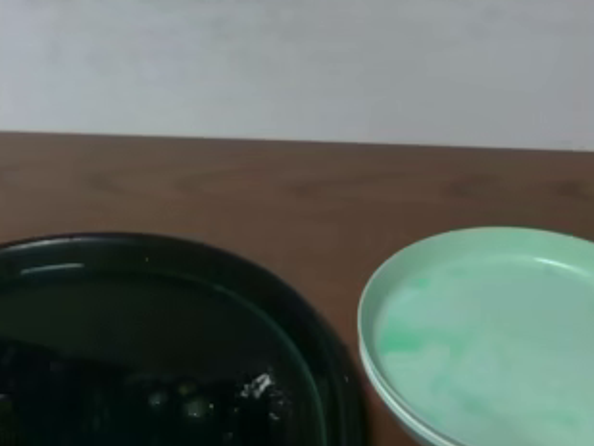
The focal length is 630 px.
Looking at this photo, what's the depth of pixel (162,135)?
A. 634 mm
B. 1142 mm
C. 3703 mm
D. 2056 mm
A
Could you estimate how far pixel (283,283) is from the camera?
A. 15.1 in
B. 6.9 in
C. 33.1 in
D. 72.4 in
A
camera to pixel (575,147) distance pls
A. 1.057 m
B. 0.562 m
B
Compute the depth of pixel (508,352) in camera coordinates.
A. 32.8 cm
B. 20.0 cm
A
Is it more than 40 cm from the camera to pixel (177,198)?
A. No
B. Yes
B
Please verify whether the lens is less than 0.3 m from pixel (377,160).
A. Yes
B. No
B
